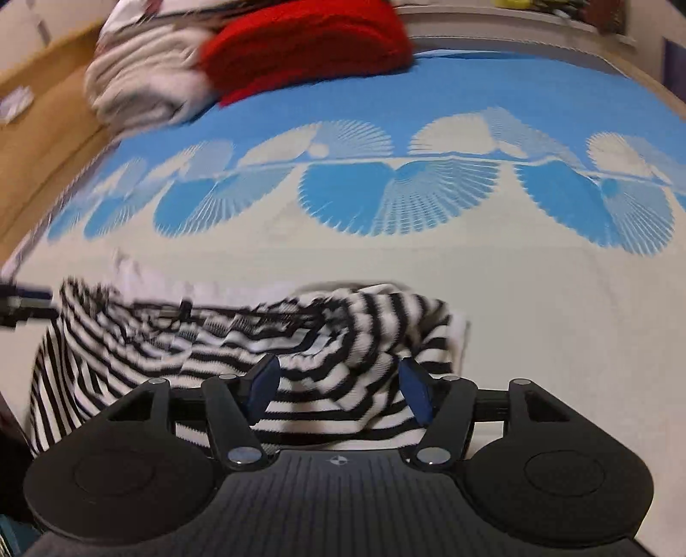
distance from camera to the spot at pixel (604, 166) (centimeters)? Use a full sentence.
The spot at pixel (604, 166) sits 32.8 cm from the camera.
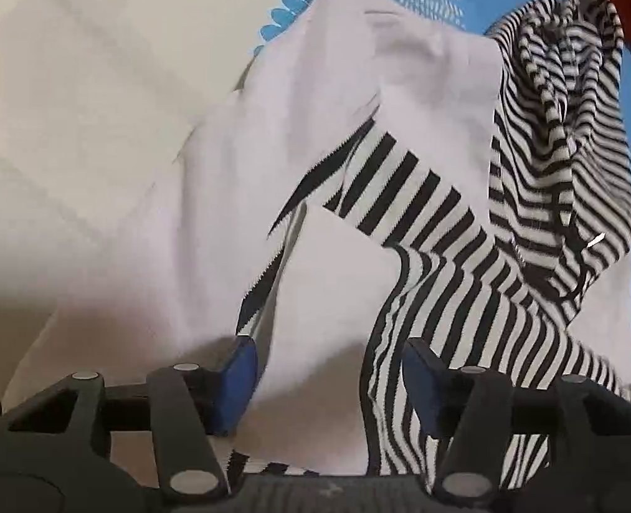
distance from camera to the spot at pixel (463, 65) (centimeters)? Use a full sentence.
The spot at pixel (463, 65) sits 26.3 cm from the camera.
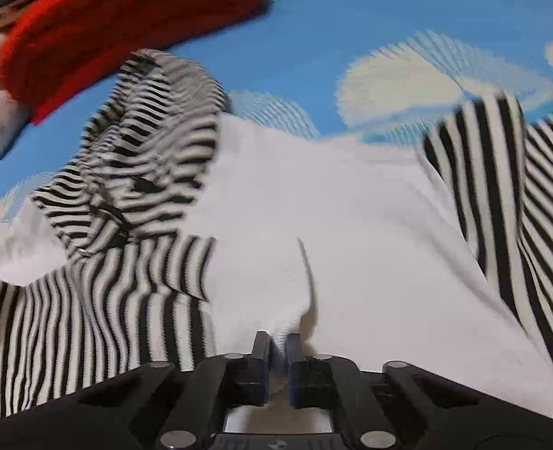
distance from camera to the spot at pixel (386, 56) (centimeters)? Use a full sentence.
The spot at pixel (386, 56) sits 36.6 cm from the camera.
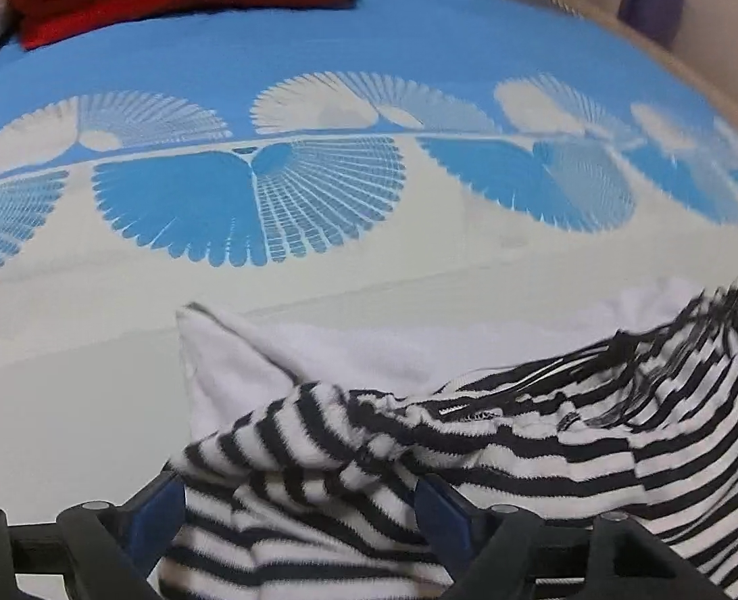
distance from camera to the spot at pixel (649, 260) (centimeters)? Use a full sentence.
The spot at pixel (649, 260) sits 44.0 cm from the camera.
